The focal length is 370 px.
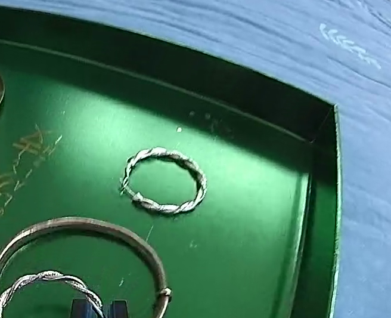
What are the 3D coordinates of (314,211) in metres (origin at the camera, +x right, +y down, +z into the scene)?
(0.060, 0.024, 0.175)

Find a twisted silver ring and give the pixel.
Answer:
(26, 303)

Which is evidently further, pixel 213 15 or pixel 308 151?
pixel 213 15

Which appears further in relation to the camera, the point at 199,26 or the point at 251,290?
the point at 199,26

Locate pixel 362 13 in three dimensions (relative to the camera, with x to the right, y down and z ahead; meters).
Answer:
(0.333, -0.280, 0.617)

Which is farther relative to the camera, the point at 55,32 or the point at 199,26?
the point at 199,26

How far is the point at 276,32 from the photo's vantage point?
1.248 ft

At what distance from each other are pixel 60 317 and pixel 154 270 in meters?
0.04

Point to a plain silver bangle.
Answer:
[79,227]

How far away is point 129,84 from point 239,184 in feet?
0.31

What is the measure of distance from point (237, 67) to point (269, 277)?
0.12 metres

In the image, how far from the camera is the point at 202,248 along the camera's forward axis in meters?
0.16

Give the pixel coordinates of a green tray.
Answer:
[323, 177]

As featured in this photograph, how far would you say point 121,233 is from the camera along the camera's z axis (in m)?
0.15

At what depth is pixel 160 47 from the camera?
22.1 centimetres

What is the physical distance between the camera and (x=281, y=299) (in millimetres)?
147

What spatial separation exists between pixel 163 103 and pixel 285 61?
16.2 cm

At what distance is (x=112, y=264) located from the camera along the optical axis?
138 millimetres

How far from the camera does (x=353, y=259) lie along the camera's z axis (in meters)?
0.18

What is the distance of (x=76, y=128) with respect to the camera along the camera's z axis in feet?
0.62
